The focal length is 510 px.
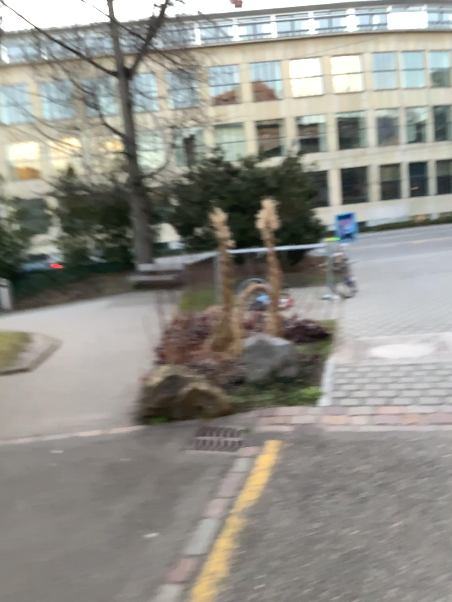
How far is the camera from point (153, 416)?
4.27 m

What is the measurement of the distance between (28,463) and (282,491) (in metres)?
1.85

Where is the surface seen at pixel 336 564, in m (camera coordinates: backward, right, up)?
(-2.21, 0.49, -1.18)

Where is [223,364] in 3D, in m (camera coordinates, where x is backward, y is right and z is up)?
(-4.97, -0.01, -0.69)

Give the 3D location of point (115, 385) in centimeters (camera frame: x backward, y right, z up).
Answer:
(-494, -107, -89)

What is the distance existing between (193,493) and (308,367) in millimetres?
2166

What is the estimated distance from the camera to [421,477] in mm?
2875

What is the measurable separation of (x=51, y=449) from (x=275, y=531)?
202 centimetres

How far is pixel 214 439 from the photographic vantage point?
3770 mm

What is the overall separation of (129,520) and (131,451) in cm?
94

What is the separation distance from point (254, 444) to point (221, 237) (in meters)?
2.08

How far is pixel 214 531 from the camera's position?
8.43 ft

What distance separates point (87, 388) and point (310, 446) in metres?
2.39

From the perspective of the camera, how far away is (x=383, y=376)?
15.1 feet

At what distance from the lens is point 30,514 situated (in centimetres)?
288

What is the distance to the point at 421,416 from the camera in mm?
3746

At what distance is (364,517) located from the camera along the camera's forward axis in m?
2.54

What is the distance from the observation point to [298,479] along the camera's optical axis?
3018 mm
